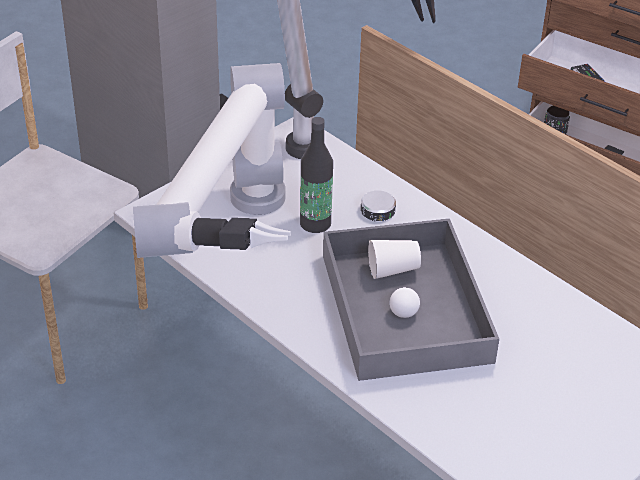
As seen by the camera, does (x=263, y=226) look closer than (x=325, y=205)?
Yes

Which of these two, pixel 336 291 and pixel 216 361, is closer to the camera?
pixel 336 291

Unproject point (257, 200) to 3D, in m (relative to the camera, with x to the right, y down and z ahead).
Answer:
(-0.151, -0.095, 3.053)

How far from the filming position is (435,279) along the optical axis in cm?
290.1

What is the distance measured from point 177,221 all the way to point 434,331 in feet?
2.09

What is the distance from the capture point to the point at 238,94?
2.80 metres

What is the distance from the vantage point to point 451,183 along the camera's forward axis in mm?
3432

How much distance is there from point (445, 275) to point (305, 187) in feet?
1.25

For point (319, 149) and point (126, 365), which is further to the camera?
point (126, 365)

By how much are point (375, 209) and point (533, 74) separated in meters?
1.48

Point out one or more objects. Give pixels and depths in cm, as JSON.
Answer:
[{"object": "ball", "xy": [404, 302], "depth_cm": 275.9}, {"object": "cup", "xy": [393, 257], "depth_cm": 284.8}]

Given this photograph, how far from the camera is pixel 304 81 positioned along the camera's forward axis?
3096 mm

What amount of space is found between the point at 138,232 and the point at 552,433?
3.037ft

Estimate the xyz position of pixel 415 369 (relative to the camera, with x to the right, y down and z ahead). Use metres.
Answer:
(0.201, 0.273, 2.672)

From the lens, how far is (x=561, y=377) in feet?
8.80

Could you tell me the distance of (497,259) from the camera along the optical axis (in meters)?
2.96

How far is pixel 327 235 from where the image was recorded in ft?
9.51

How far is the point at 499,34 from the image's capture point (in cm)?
522.7
